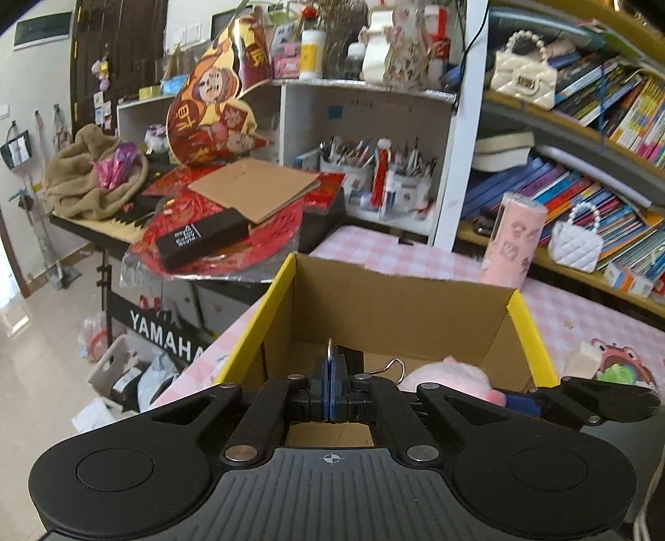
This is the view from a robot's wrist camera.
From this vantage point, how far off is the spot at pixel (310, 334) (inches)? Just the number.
14.1
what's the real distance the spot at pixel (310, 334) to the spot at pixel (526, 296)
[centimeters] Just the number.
40.9
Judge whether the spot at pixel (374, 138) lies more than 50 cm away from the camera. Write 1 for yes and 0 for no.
1
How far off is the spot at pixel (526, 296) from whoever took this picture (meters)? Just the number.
0.494
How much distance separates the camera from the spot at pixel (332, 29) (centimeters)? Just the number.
55.0
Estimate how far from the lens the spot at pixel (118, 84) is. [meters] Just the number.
1.090
